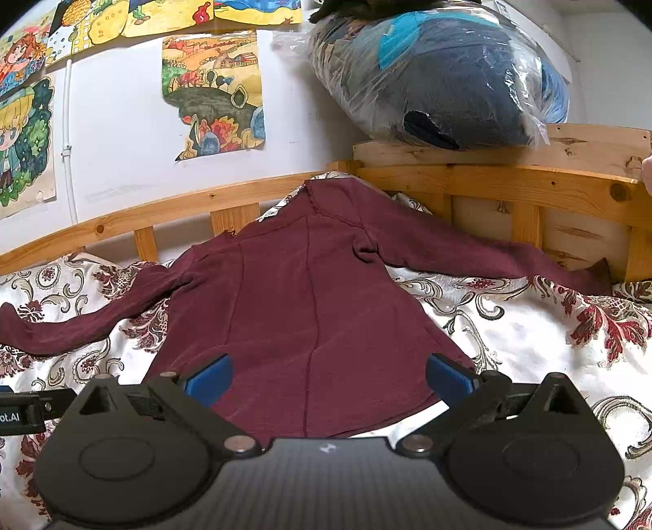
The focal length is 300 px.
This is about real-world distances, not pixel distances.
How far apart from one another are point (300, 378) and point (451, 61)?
1.469 feet

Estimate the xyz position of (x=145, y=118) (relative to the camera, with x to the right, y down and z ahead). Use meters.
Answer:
(-0.460, -0.412, 0.563)

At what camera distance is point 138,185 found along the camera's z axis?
60.9 centimetres

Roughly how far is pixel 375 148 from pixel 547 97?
1.494 ft

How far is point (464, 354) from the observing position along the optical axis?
0.233 meters

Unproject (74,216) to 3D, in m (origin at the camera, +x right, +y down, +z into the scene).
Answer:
(-0.649, -0.171, 0.547)

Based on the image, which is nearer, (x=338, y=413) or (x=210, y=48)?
(x=338, y=413)

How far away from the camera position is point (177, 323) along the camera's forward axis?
397 mm

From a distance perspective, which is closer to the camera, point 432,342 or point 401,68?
point 432,342

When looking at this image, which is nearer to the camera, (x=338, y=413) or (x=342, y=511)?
(x=342, y=511)

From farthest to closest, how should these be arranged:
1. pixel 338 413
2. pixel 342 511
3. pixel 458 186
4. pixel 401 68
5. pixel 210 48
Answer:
pixel 210 48 → pixel 458 186 → pixel 401 68 → pixel 338 413 → pixel 342 511

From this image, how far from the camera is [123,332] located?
0.386m

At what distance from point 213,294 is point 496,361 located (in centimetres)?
39.3

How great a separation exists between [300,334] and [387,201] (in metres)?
0.315

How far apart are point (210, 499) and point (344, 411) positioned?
225mm

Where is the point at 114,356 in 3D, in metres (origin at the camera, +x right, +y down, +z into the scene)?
(-0.309, 0.103, 0.343)

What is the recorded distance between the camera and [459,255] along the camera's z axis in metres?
0.426

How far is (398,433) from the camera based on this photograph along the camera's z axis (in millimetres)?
213

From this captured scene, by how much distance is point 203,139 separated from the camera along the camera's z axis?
648mm

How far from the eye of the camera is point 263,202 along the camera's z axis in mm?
702

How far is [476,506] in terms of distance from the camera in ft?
0.116

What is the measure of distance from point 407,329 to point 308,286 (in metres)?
0.185

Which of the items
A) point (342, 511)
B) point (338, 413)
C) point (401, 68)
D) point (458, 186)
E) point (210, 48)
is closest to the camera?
point (342, 511)
